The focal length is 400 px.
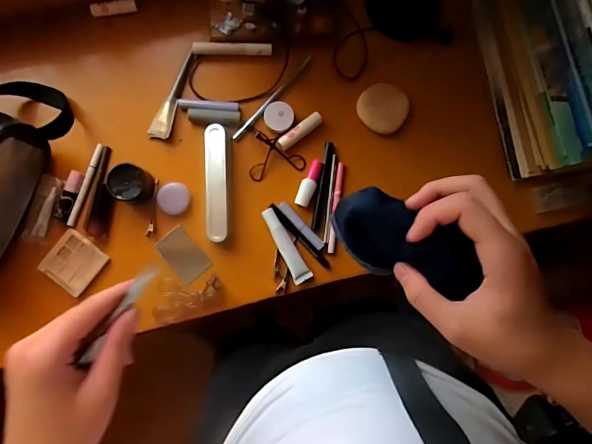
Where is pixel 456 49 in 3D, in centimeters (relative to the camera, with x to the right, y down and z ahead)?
(24.3, -26.1, 61.3)

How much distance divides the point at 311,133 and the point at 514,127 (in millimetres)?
301

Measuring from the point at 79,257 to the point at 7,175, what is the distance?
13.8 cm

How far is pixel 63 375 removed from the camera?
0.249 metres

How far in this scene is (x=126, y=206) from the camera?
0.582 meters

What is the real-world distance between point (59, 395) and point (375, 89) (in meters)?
0.517

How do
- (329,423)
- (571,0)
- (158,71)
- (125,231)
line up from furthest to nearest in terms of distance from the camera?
(158,71)
(125,231)
(571,0)
(329,423)

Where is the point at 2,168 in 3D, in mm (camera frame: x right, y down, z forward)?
(-362, -66, 498)

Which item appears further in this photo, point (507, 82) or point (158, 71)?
point (158, 71)

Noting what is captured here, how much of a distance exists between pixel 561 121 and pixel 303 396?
463 millimetres

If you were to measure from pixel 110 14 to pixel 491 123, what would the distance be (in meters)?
0.592

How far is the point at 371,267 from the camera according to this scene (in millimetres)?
299

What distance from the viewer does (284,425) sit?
13.74 inches

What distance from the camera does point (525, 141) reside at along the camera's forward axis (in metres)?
0.594

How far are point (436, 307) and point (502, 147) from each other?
0.443 m

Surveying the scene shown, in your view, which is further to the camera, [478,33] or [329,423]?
[478,33]

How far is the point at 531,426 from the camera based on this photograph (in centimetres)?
30.8

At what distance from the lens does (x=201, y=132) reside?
59.5cm

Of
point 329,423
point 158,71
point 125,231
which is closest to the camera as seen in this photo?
point 329,423

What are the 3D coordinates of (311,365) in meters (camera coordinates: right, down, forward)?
(0.015, 0.141, 0.398)

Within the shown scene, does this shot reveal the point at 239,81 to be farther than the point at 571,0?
Yes

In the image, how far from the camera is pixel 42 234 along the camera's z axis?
570 mm

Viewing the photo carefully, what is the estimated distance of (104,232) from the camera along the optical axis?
0.577m
